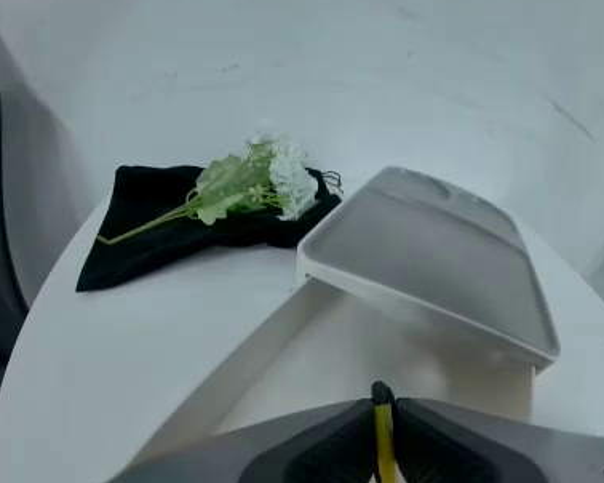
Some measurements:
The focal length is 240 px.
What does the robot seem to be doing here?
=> It seems to be opening or closing the drawer of a small white box on the table.
I need to know which of point (424,199) and point (496,266) is farther from the camera.
=> Point (424,199), it's more distant.
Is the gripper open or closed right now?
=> Closed, or nearly so
Point (291,106) and point (429,170): how much farther off is the second one?
=> Roughly 8.0cm.
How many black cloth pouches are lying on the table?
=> There is one black cloth pouch.
